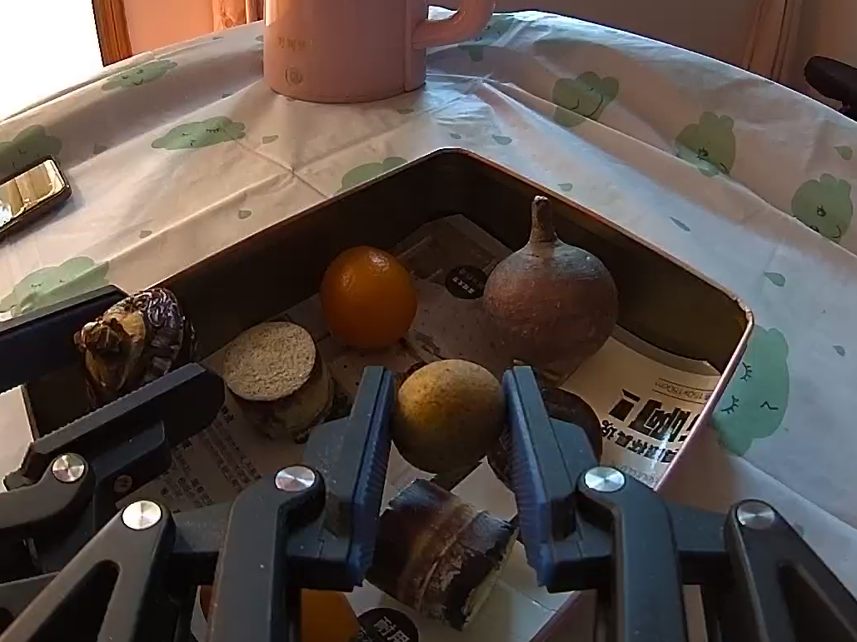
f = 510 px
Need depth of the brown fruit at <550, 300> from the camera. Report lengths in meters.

0.162

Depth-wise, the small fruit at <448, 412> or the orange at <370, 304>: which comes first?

small fruit

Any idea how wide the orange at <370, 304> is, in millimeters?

34

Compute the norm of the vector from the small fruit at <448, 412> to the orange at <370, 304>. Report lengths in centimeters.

7.8

